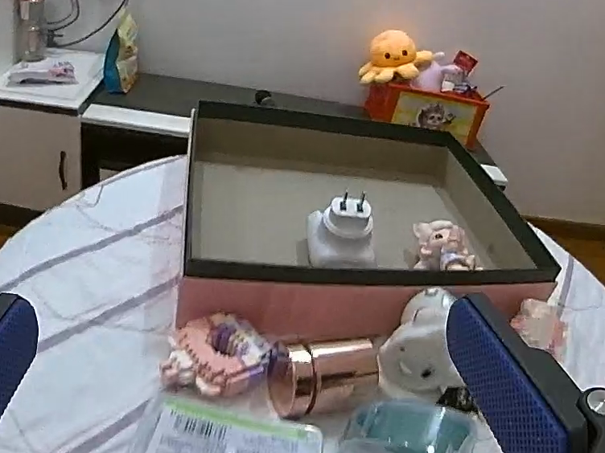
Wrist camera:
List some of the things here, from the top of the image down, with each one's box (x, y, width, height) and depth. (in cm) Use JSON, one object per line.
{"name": "orange octopus plush", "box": [359, 30, 75, 54], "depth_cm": 131.5}
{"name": "pink open box", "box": [177, 102, 381, 239], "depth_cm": 47.8}
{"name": "pink figurine", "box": [413, 220, 68, 51], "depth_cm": 35.6}
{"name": "white plush toy", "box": [377, 288, 88, 114], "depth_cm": 25.0}
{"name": "pink figurine", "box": [160, 312, 113, 85], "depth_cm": 26.4}
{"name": "rose gold cylinder", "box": [269, 339, 109, 80], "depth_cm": 24.1}

